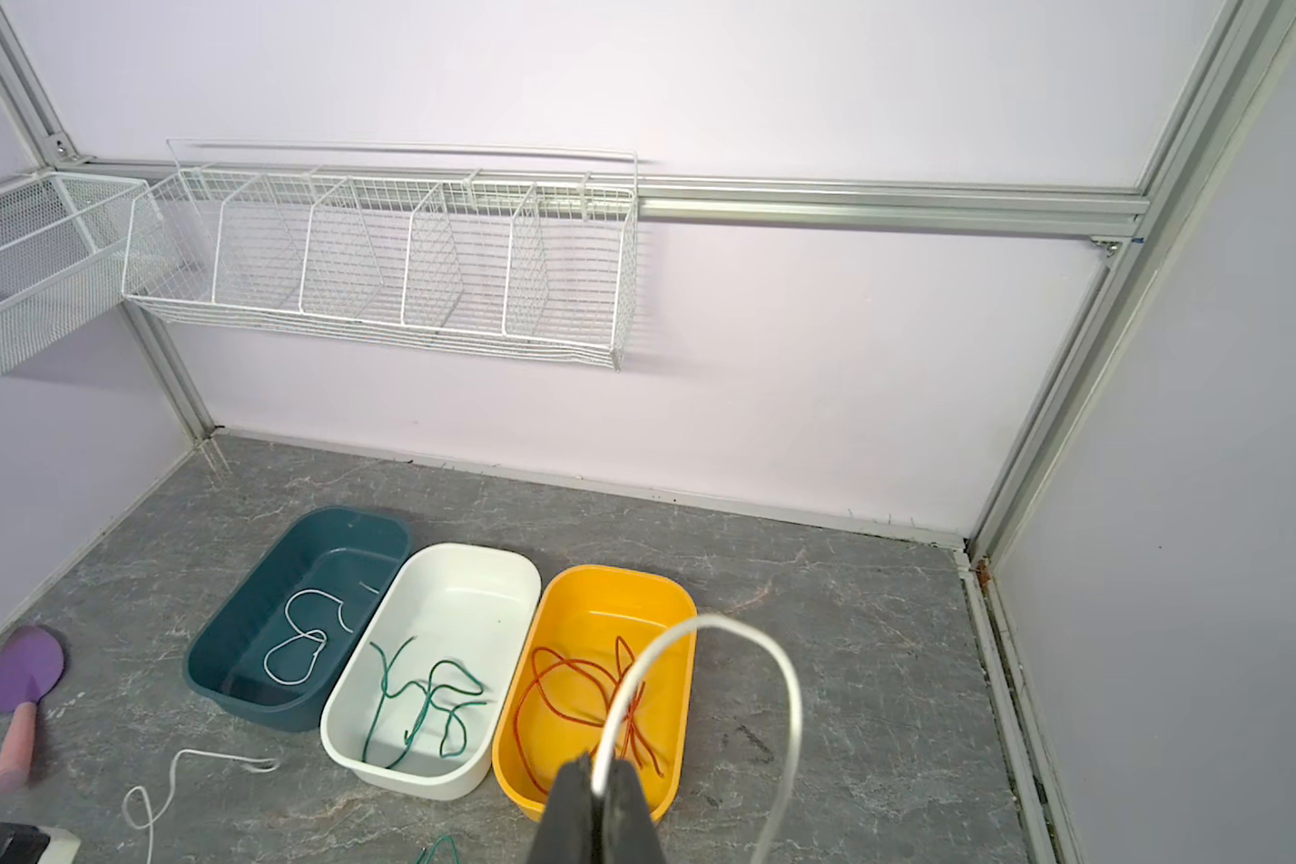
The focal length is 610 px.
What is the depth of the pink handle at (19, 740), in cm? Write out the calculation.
Physical span ≈ 8.9 cm
Edge pixels: (7, 792), (29, 703)
Span in the image = sqrt((29 - 7)^2 + (792 - 703)^2) = 92 px
Depth = focal length * physical span / span in the image = 610 * 8.9 / 92 = 59.0 cm
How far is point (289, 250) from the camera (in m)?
0.779
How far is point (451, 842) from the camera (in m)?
0.539
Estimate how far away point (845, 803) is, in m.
0.550
